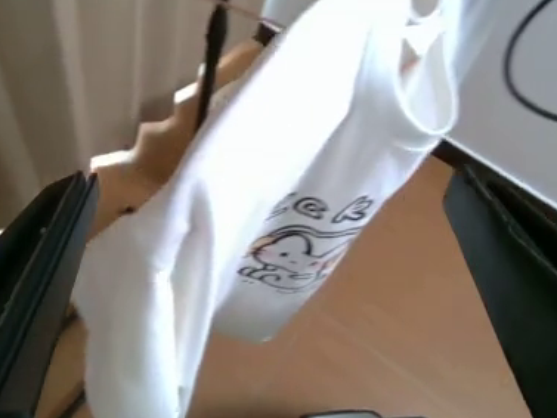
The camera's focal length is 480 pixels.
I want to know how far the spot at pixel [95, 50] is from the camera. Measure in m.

approximately 1.12 metres

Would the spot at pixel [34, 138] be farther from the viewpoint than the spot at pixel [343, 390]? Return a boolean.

false

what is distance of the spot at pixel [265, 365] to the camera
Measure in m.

approximately 1.31 metres

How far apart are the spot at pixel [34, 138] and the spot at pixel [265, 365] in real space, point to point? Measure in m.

approximately 0.85 metres

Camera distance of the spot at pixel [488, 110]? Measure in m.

approximately 1.68 metres

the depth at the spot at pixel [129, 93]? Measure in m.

approximately 1.35 metres

